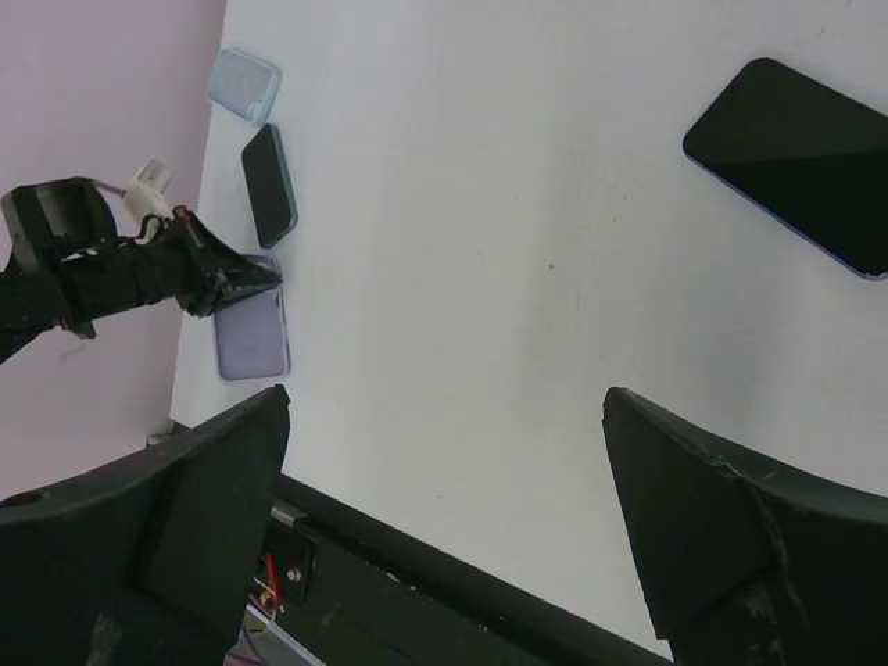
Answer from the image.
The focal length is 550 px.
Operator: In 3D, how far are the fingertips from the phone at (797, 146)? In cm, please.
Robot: Around 29.7 cm to the phone at (797, 146).
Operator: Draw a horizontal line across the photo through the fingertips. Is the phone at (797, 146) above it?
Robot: Yes.
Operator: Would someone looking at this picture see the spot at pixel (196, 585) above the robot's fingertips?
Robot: No.
